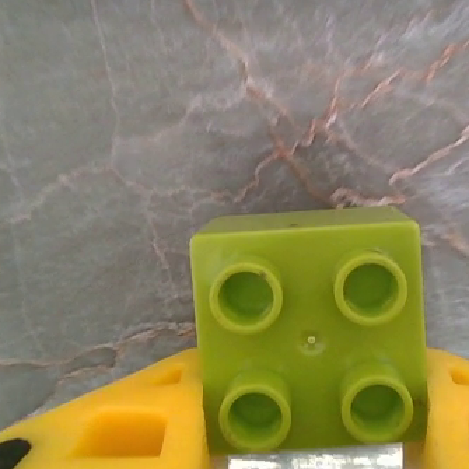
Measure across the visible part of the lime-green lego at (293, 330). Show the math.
True size ≈ 3.0 cm
Endpoints: (197, 337), (423, 322)
Size in pixels = √((423 - 197)² + (337 - 322)²) = 226 px
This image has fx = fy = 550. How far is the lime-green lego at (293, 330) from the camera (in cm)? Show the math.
Distance = focal length · true size / size in pixels = 550 · 3.0 / 226 = 7.3 cm
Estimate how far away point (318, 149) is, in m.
0.110
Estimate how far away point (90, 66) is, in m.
0.108
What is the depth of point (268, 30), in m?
0.109
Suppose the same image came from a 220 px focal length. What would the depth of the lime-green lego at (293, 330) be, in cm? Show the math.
Distance = focal length · true size / size in pixels = 220 · 3.0 / 226 = 2.9 cm
